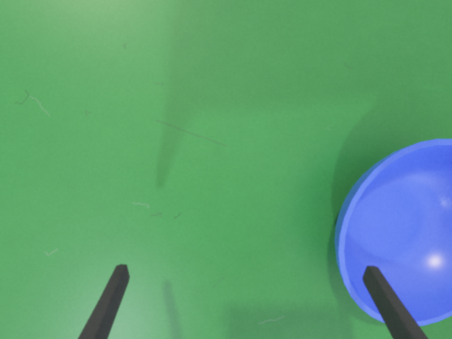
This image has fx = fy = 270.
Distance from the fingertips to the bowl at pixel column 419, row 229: 13 cm.
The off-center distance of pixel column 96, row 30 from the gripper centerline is 7 cm left.
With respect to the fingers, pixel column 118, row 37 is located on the left.
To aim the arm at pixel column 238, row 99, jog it 0 cm left and 5 cm up.
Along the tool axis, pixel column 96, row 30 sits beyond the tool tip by 7 cm.
